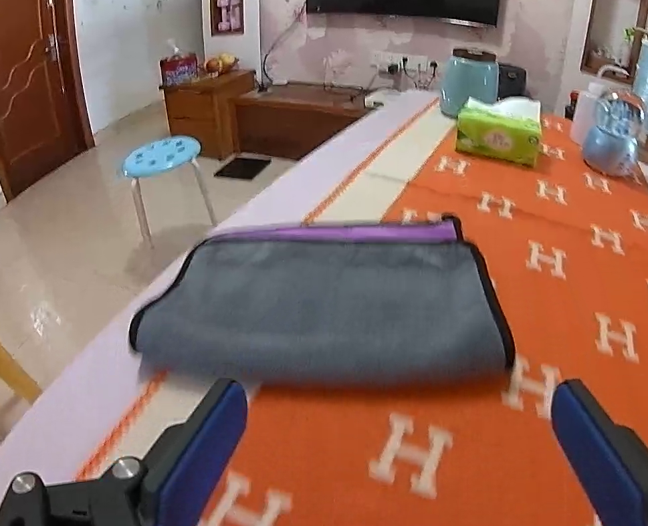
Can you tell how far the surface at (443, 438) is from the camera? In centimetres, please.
24.8 centimeters
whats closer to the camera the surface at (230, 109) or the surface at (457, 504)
the surface at (457, 504)
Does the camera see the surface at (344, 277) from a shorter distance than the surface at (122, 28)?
yes
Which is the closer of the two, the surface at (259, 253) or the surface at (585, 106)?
the surface at (259, 253)
